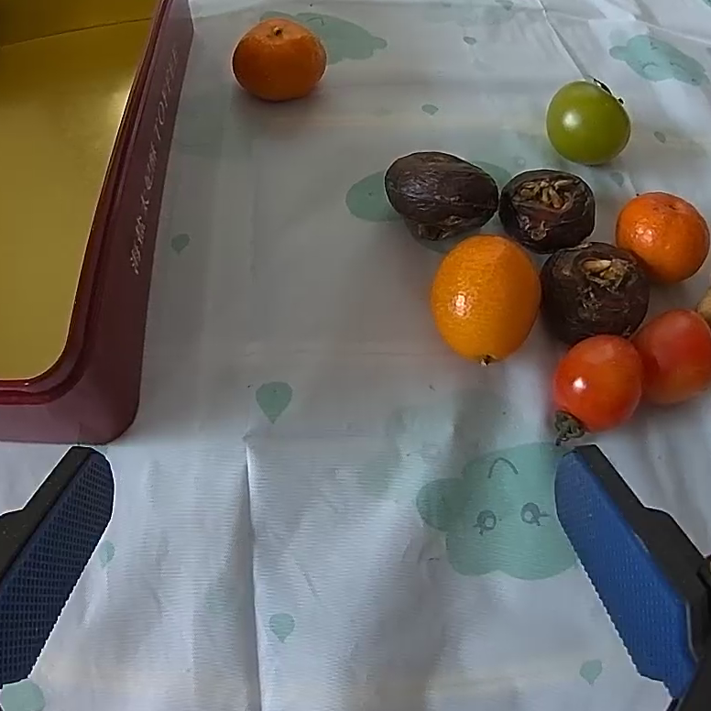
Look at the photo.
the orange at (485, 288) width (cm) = 3
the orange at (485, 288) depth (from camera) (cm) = 17
